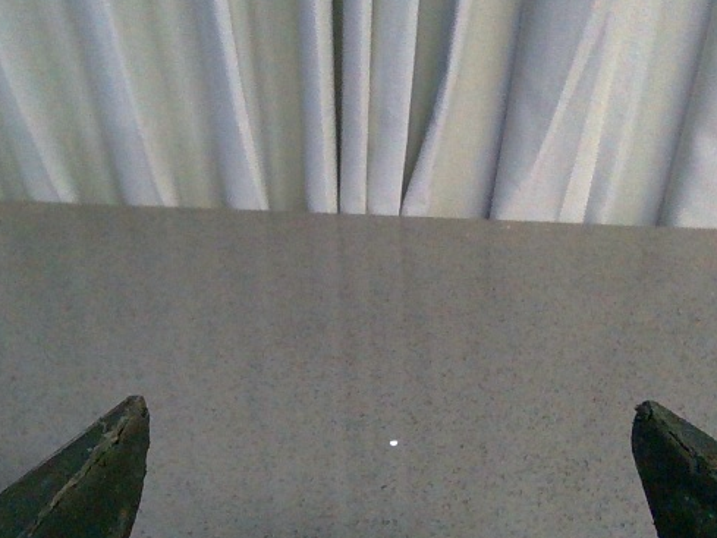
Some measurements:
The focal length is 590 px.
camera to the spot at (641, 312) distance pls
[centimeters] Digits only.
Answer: 51.8
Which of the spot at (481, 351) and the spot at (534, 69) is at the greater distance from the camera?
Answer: spot at (534, 69)
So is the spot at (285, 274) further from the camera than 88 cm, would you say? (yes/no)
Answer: no
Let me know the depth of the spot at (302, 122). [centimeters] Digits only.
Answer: 66.6
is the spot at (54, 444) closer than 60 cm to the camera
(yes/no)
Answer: yes
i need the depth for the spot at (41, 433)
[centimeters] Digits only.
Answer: 40.4
